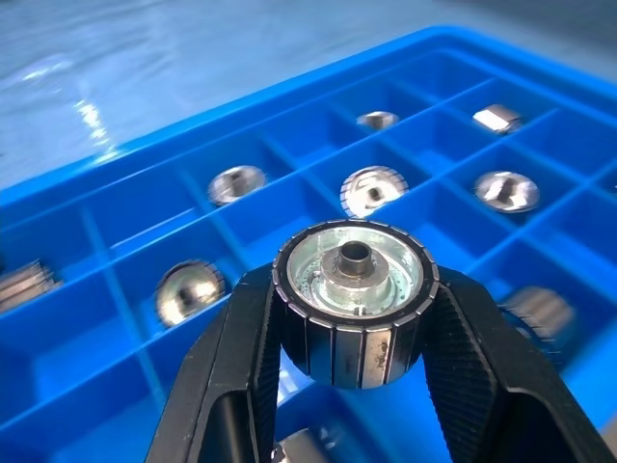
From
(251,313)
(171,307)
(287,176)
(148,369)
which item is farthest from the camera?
(287,176)

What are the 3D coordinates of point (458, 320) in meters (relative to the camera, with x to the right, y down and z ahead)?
(0.028, 0.017, 0.070)

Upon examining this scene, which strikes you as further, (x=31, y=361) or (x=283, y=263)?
(x=31, y=361)

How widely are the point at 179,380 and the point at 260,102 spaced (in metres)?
0.20

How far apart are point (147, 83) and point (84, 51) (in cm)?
13.0

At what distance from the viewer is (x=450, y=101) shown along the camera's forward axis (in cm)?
24.6

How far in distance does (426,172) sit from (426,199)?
0.02 m

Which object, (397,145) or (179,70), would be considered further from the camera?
(179,70)

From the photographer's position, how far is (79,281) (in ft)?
0.56

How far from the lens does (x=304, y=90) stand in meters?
0.25

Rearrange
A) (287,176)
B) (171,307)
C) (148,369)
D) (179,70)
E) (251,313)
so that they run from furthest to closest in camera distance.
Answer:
1. (179,70)
2. (287,176)
3. (171,307)
4. (148,369)
5. (251,313)

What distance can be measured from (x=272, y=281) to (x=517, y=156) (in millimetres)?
195

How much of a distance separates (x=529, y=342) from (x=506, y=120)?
0.21 metres

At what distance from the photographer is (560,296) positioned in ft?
0.55

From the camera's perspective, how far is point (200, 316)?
16.2cm

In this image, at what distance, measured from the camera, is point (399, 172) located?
0.24 m

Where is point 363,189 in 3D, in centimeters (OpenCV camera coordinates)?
(3.5, -2.3, 22.2)

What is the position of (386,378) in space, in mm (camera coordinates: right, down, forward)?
(18, 32, 82)

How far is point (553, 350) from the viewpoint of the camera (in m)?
0.15

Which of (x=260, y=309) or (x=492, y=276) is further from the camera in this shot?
(x=492, y=276)

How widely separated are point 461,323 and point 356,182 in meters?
0.16

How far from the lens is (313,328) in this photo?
75mm

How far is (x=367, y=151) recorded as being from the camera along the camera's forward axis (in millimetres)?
238
